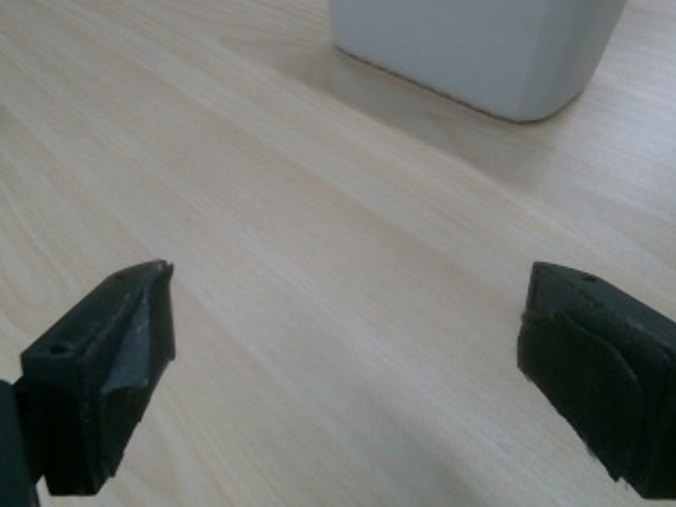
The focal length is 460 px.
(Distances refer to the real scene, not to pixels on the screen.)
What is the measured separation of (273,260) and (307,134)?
8.1cm

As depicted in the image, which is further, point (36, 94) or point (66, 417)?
point (36, 94)

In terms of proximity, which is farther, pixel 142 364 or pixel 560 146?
pixel 560 146

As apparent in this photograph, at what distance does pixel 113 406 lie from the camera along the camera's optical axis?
0.068 meters

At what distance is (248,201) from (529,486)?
153 millimetres

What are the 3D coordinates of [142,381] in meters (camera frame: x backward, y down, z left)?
(-0.079, 0.023, 0.035)

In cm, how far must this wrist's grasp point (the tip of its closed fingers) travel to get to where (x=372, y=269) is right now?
7.5

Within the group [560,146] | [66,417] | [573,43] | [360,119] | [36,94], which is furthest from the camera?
[36,94]

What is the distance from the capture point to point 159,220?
0.208m

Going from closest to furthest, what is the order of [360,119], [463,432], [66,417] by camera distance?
[66,417]
[463,432]
[360,119]

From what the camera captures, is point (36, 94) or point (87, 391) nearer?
point (87, 391)

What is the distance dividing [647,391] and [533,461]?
0.278ft

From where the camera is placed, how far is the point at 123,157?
23.5cm

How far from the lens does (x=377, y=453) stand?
0.478 ft

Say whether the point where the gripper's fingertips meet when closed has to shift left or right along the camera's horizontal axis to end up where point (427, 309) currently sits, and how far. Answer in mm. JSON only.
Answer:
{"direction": "right", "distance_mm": 33}

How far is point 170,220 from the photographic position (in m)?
0.208

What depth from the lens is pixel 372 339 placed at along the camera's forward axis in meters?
0.169

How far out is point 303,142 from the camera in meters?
0.234

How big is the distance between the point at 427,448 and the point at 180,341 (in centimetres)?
9.6

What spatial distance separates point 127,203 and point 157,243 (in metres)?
0.033

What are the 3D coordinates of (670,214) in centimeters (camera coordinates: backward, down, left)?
(-19.6, -1.6, -13.5)

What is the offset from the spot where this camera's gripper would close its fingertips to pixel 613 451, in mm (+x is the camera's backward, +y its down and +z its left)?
(36, 25, -44)

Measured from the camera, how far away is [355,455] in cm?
14.5

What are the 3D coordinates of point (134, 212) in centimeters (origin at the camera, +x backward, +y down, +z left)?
(-21.2, -2.0, 9.7)

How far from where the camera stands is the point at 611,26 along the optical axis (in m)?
0.213

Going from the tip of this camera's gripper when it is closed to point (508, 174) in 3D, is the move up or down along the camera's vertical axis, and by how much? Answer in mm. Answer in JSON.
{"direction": "up", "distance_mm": 42}

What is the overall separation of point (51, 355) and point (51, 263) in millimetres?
162
